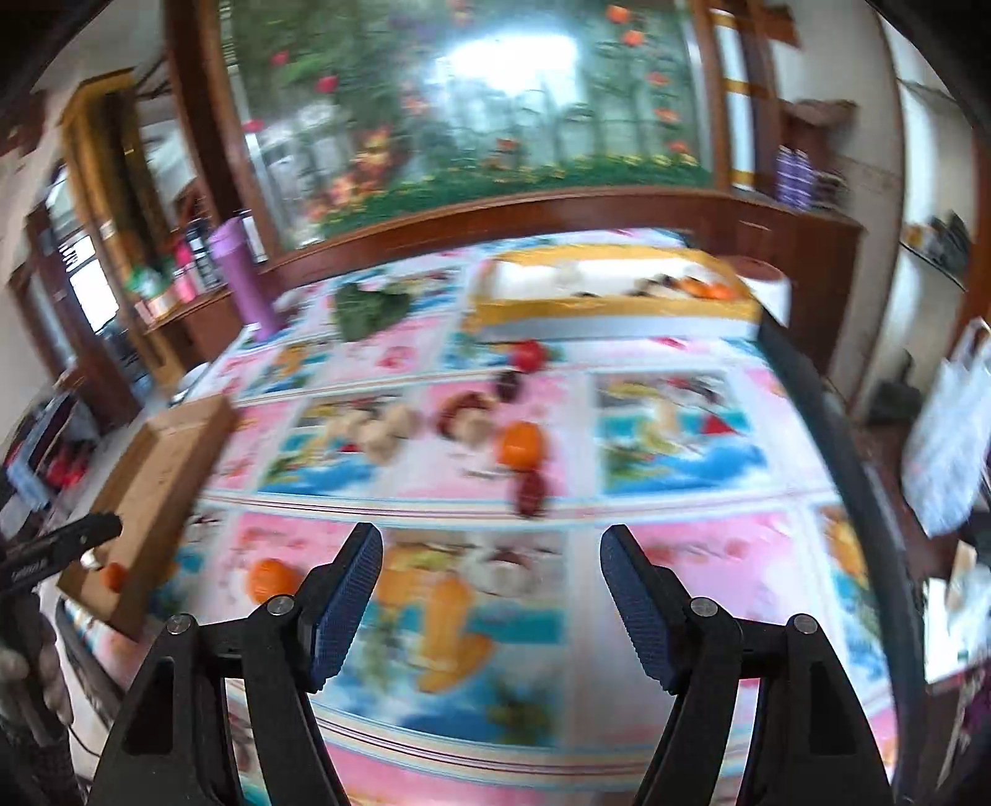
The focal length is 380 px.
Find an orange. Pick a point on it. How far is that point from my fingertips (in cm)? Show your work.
Where the fingertips would meet: pixel (493, 532), depth: about 12.9 cm
Orange: pixel (521, 446), depth: about 24.9 cm
Ahead = object depth - fingertip depth = 24.9 - 12.9 = 12.0 cm
Right of the fingertips: about 1.9 cm
Down from the fingertips: about -2.4 cm
Straight-line distance = sqrt(ahead^2 + right^2 + down^2) = sqrt(12.0^2 + 1.9^2 + (-2.4)^2) = 12.4 cm
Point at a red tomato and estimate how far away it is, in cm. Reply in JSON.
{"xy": [528, 354], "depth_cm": 32.4}
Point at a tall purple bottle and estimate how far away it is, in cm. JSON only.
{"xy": [228, 244], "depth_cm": 45.2}
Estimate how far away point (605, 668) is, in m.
0.155
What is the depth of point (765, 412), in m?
0.249
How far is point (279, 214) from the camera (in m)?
1.264
